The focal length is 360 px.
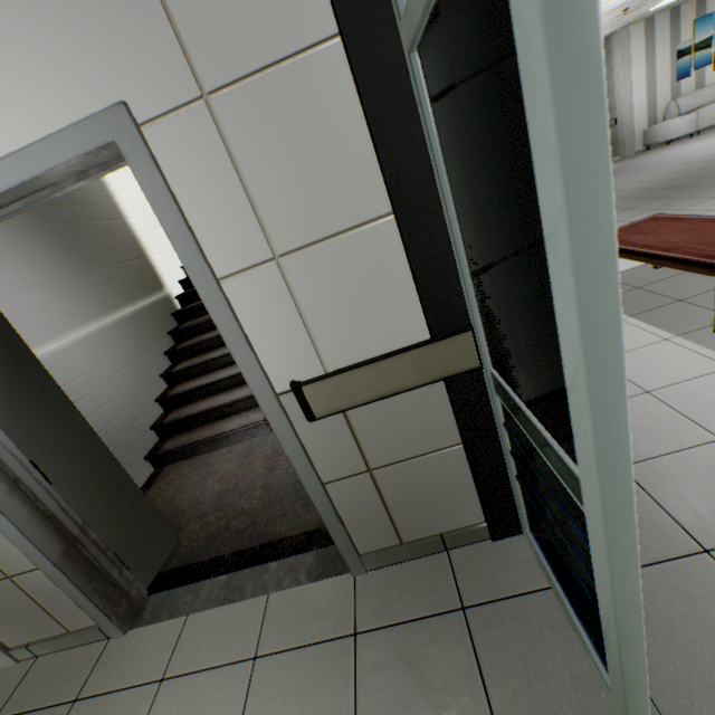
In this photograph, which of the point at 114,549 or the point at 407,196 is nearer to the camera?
the point at 407,196

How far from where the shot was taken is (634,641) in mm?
892

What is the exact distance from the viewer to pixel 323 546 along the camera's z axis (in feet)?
6.90

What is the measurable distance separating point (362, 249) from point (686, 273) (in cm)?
389

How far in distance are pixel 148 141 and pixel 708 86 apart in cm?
1581

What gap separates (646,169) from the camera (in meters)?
8.54

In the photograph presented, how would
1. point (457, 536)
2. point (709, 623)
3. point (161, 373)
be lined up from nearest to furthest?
point (709, 623), point (457, 536), point (161, 373)

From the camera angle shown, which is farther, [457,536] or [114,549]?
[114,549]

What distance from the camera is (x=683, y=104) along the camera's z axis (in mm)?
10344

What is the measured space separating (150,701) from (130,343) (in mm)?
3289

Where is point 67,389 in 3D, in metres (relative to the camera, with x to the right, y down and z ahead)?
(-2.50, 0.27, 3.08)

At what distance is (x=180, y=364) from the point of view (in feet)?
14.3

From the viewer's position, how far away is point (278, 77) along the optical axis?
105 cm

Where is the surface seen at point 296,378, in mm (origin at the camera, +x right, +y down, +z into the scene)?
(-245, 83, 1441)

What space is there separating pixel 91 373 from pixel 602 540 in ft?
13.1

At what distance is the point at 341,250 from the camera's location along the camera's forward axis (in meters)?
1.25

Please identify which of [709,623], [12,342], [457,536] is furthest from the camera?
[12,342]

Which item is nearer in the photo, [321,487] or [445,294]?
[445,294]

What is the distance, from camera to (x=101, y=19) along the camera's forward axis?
3.27 feet

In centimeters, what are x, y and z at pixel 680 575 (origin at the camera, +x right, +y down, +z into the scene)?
(126, 85, 139)

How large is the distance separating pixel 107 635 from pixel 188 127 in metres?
2.65

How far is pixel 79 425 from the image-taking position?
2.14 meters

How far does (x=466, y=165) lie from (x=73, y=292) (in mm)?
3968
